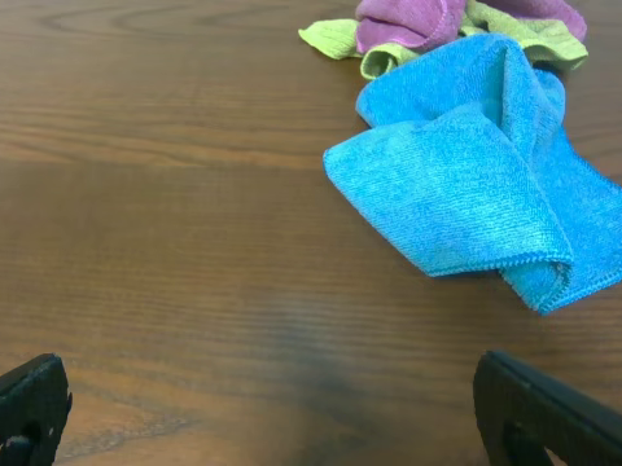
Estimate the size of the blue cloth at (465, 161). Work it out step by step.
Real span ≈ 18.7 cm
Opposite edges: (401, 66), (564, 305)
Span in pixels = √((564 - 401)² + (305 - 66)²) = 289 px
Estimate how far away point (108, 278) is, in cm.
26.1
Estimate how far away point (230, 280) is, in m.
0.257
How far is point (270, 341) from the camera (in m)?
0.231
